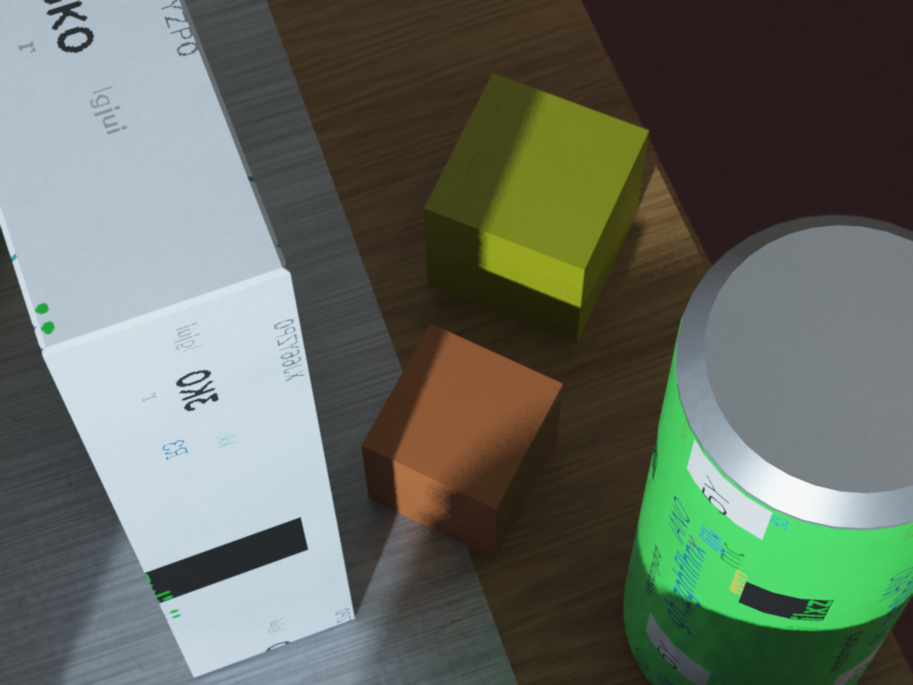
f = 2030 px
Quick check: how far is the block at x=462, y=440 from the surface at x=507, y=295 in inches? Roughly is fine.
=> 2
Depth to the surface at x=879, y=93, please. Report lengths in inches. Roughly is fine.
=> 59
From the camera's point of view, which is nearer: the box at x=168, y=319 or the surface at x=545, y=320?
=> box at x=168, y=319
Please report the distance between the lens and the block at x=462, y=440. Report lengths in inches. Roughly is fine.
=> 16
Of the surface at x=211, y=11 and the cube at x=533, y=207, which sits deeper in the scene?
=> surface at x=211, y=11
